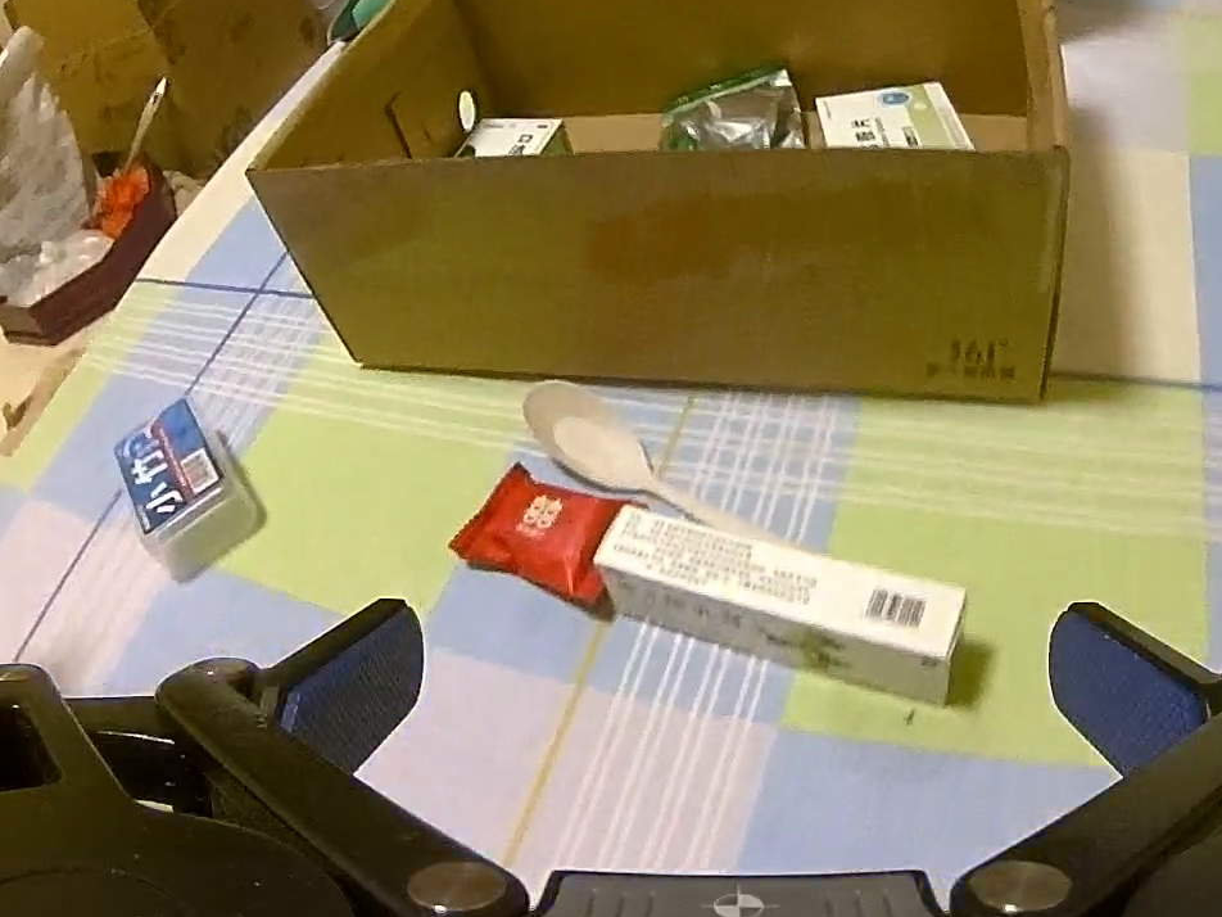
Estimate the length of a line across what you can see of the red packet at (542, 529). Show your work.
Real size: about 3.9 cm
Edges: (524, 581), (558, 486)
Apparent size = sqrt((558 - 524)^2 + (581 - 486)^2) = 101 px
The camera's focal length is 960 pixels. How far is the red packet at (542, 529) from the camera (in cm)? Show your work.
Distance from the camera = focal length * real size / apparent size = 960 * 3.9 / 101 = 37.1 cm
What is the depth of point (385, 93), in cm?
45.0
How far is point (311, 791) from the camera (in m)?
0.067
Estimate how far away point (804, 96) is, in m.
0.527
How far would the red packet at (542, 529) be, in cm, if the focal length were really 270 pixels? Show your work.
Distance from the camera = focal length * real size / apparent size = 270 * 3.9 / 101 = 10.4 cm
